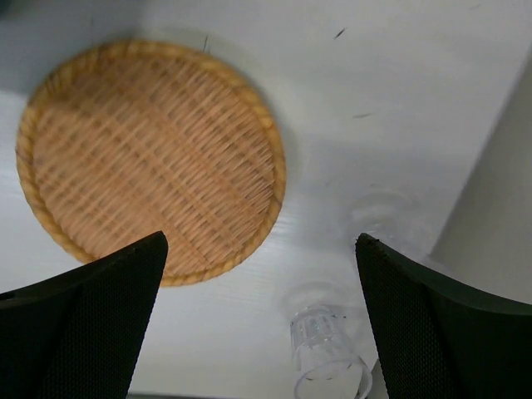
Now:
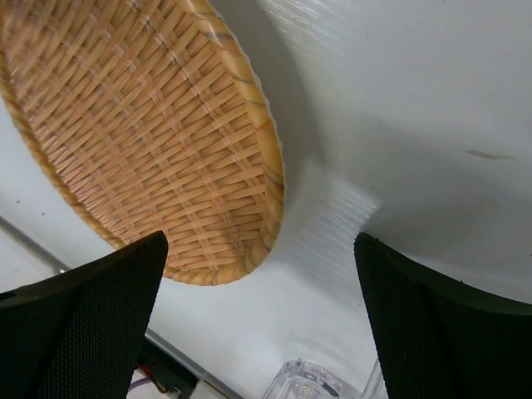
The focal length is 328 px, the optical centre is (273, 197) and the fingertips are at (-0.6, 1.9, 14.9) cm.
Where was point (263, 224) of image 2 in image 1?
[272, 192]
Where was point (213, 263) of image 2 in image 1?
[237, 246]
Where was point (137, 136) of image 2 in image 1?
[157, 175]
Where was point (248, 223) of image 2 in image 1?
[261, 197]
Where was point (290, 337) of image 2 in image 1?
[290, 292]
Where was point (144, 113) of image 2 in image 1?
[166, 155]
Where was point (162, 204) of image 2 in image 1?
[182, 223]
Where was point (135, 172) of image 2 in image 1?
[154, 206]
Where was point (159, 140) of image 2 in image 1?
[179, 170]
